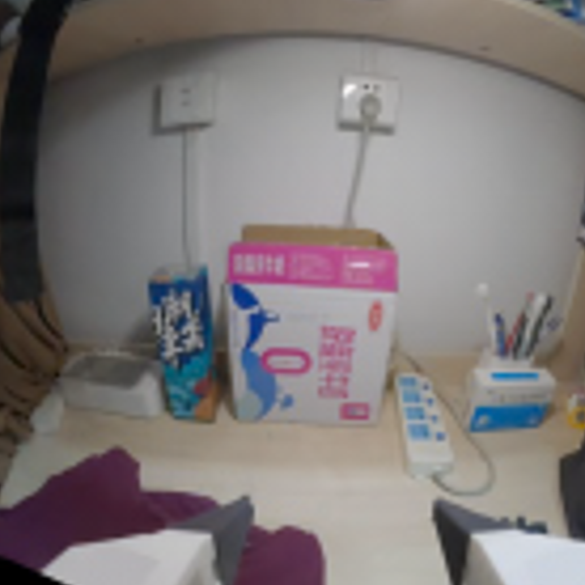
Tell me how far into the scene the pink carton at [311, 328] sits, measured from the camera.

48.8 cm

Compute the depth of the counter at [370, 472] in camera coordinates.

45.0 cm

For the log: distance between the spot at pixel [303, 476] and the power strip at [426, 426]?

19.4 cm

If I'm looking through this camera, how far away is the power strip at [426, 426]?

49.0 cm

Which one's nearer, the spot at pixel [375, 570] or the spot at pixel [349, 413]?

the spot at pixel [375, 570]

